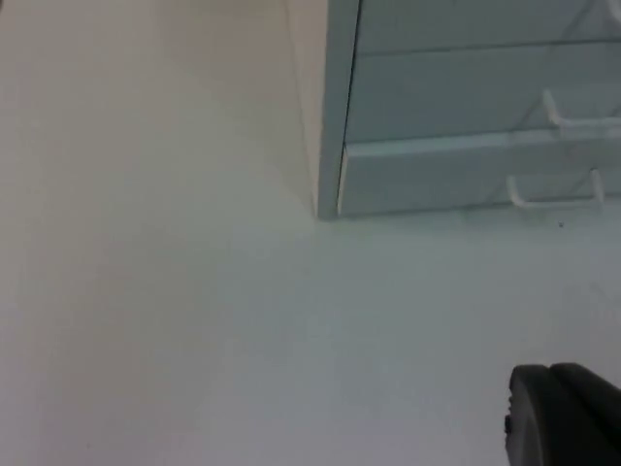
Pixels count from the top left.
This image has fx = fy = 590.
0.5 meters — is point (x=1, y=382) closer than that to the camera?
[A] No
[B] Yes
B
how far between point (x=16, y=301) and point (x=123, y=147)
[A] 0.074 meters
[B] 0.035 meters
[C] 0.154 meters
C
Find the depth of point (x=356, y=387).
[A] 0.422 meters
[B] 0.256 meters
A
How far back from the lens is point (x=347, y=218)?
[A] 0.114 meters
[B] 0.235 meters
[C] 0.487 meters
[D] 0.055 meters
C
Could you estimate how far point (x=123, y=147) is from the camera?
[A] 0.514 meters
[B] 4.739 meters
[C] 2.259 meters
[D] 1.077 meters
A
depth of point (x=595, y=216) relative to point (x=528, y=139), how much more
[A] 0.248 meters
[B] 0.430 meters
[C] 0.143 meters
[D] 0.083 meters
D
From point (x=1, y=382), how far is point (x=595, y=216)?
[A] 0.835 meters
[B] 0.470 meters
B
